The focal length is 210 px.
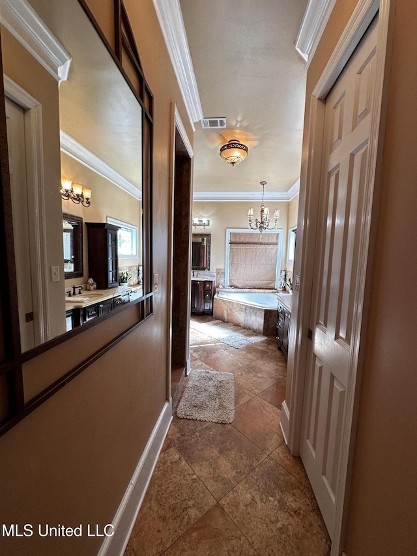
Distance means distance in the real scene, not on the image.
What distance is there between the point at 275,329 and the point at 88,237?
3.66 meters

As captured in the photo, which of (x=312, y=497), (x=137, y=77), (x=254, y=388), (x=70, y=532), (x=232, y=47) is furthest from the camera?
(x=254, y=388)

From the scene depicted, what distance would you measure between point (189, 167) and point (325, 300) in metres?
1.90

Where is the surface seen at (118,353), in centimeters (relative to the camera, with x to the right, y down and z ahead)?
(-41, 35, 98)

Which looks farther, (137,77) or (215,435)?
(215,435)

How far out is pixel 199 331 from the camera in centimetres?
407

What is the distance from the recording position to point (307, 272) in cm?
139

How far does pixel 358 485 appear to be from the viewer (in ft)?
2.76

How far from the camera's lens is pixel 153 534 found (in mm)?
1092

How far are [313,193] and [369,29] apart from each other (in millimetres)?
685

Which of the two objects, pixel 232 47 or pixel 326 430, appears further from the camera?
pixel 232 47

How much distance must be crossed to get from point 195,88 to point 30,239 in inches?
85.3

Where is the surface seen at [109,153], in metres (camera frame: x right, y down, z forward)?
(-0.41, -0.51, 0.88)

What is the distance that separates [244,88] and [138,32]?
47.6 inches

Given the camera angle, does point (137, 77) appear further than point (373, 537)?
Yes

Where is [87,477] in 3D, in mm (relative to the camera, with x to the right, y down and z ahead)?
(-446, 736, 786)

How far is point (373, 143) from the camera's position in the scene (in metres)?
0.78

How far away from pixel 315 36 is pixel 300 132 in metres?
1.28

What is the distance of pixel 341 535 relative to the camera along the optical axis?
91cm

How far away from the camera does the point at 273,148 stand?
9.71 feet

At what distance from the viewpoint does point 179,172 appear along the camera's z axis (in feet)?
7.55

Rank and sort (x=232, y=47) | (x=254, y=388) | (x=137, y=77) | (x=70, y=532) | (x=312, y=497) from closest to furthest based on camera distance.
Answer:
(x=70, y=532), (x=137, y=77), (x=312, y=497), (x=232, y=47), (x=254, y=388)

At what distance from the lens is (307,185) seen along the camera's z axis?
1.39 meters
